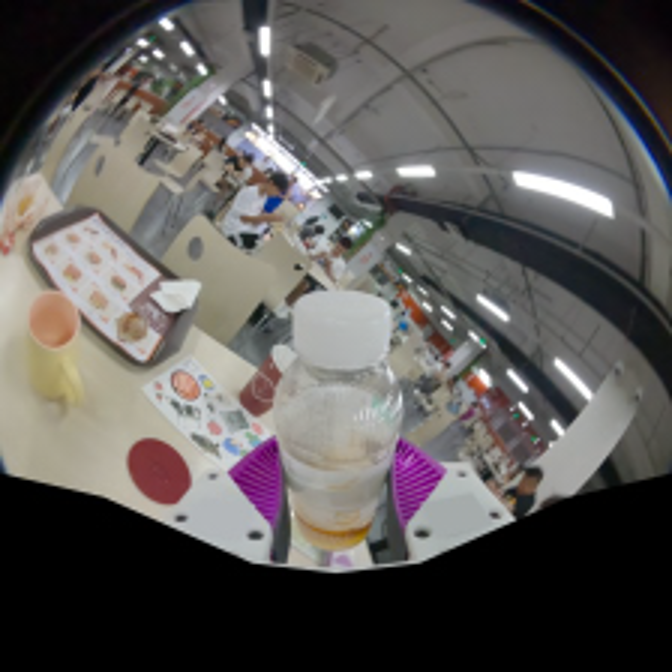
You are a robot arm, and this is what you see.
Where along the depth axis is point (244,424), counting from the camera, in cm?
The range from the camera to point (244,424) is 42.6 cm.

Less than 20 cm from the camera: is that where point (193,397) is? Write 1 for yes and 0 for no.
0

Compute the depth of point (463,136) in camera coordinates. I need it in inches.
Along the camera's viewing axis, point (463,136) is 101.2 in out.

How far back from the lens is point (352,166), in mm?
In camera coordinates, point (352,166) has a depth of 6551 mm.

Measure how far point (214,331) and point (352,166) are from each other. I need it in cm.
The Euclidean distance from point (214,331) to point (352,166) measures 764.5 cm.

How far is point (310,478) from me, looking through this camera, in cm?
The camera sees point (310,478) at a depth of 9.8 cm.

